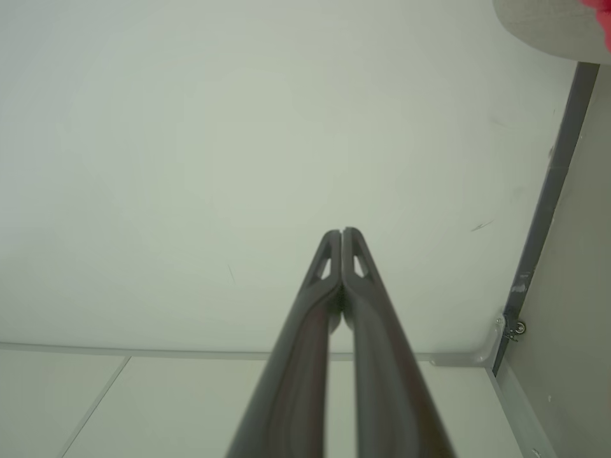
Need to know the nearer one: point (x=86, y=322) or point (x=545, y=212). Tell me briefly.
I'd say point (x=545, y=212).
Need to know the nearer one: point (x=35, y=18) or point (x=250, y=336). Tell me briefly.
I'd say point (x=35, y=18).
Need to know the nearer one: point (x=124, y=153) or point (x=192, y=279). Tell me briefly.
I'd say point (x=124, y=153).
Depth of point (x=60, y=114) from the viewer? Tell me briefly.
Estimated at 73.0 cm.
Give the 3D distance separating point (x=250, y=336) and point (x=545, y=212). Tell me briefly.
Straight line: 91.4 cm.
